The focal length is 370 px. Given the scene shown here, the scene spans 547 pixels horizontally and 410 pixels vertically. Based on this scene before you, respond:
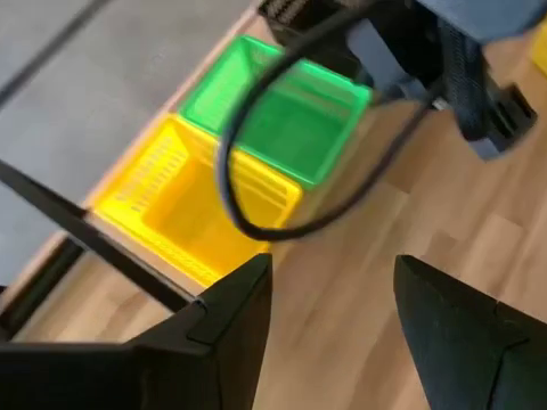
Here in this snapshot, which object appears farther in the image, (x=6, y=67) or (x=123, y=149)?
(x=6, y=67)

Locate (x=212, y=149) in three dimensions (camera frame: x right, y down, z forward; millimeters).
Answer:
(-59, -54, 372)

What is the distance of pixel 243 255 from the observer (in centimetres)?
37.2

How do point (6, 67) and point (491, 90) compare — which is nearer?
point (491, 90)

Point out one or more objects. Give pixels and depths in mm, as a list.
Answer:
- yellow basket [185,205]: 393 mm

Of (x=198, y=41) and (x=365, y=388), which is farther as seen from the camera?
(x=198, y=41)

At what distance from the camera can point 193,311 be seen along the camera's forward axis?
7.1cm

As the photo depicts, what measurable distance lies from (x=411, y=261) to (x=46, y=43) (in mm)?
2051

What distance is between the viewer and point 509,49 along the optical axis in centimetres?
45.8

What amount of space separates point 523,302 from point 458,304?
0.37 metres

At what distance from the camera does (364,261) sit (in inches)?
15.47

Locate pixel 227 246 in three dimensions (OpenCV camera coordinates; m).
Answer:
(-0.045, 0.042, 0.375)

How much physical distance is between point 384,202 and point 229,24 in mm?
1488

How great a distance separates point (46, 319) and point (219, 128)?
0.906 feet

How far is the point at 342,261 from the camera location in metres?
0.40

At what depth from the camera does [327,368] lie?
36.5 cm

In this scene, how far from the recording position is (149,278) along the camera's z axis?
0.27 metres

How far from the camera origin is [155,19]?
1692 mm
